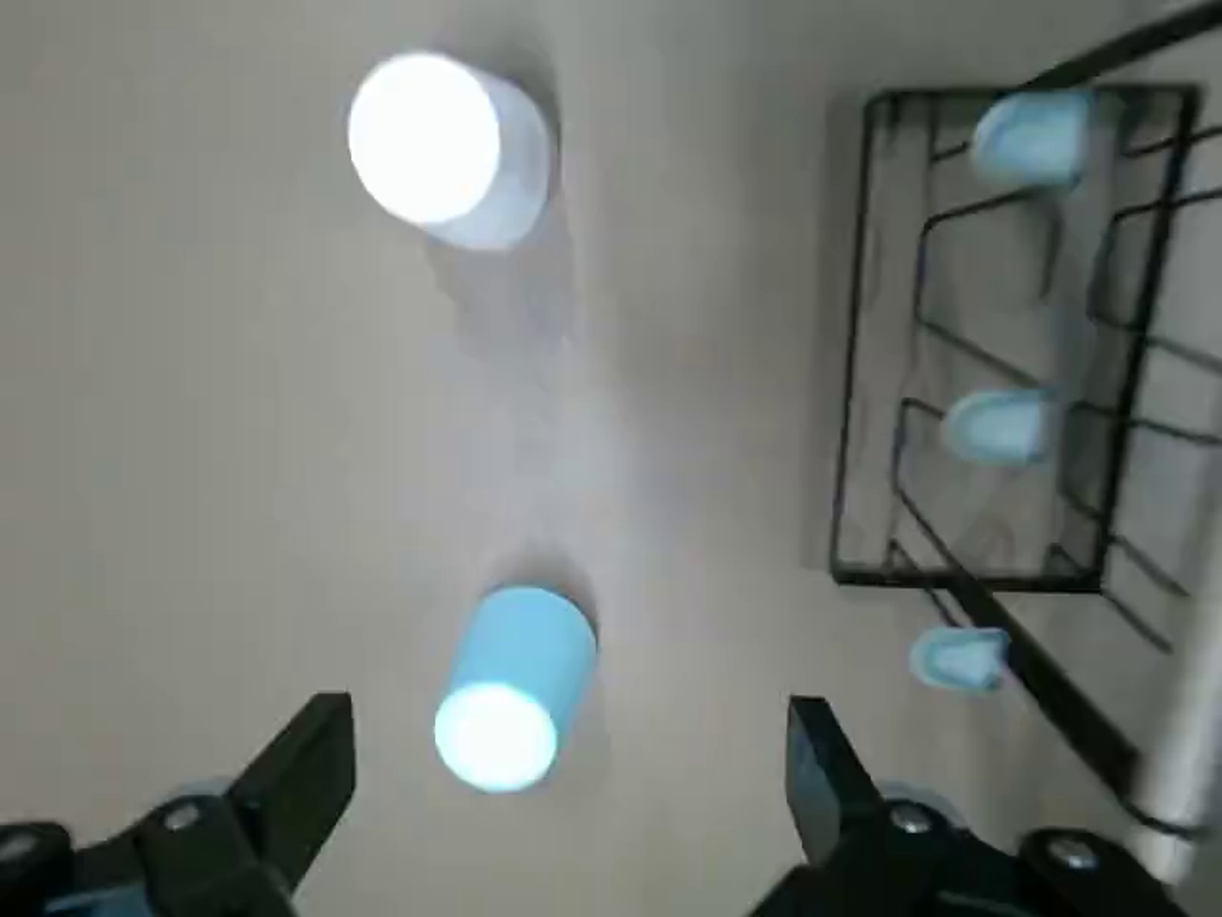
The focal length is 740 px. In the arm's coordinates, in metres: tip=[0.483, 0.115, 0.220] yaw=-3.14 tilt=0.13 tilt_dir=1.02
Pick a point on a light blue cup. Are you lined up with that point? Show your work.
Light blue cup: pixel (512, 690)
Where the gripper would land: (637, 463)
Error right in the picture: about -0.049 m
Error up in the picture: about -0.083 m
Picture right, in the arm's axes = (cos(yaw), sin(yaw)) = (cos(-3.14), sin(-3.14)) = (-1.000, -0.002)
Picture up, in the arm's axes = (-sin(yaw), cos(yaw)) = (0.002, -1.000)
Move = error right * picture right + error up * picture up = -0.049 * (-1.000, -0.002) + (-0.083) * (0.002, -1.000) = (0.049, 0.083) m
Target = tip + move = (0.483, 0.115) + (0.049, 0.083) = (0.532, 0.198) m
Distance to move = sqrt(0.049^2 + 0.083^2) = 0.096 m
Lined up (within 0.02 m)? 0.096 >= 0.02, so no
